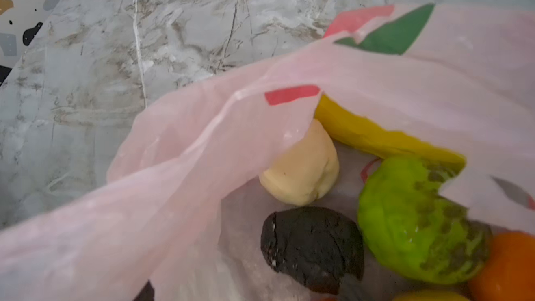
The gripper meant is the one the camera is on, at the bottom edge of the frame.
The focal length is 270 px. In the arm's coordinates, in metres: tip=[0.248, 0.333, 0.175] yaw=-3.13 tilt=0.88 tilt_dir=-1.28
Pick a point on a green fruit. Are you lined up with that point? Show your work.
Green fruit: pixel (421, 237)
Spot straight below the gripper: (296, 271)
Error right in the picture ≈ 0.077 m
Error up in the picture ≈ 0.020 m
Picture right, in the arm's axes = (cos(yaw), sin(yaw)) = (cos(-3.13), sin(-3.13)) = (-1.000, -0.012)
Picture up, in the arm's axes = (-sin(yaw), cos(yaw)) = (0.012, -1.000)
Move = error right * picture right + error up * picture up = 0.077 * (-1.000, -0.012) + 0.020 * (0.012, -1.000) = (-0.077, -0.021) m
Target = tip + move = (0.248, 0.333) + (-0.077, -0.021) = (0.171, 0.312) m
Distance to move = sqrt((-0.077)^2 + (-0.021)^2) = 0.080 m
Lined up (within 0.02 m)? 0.080 >= 0.02, so no
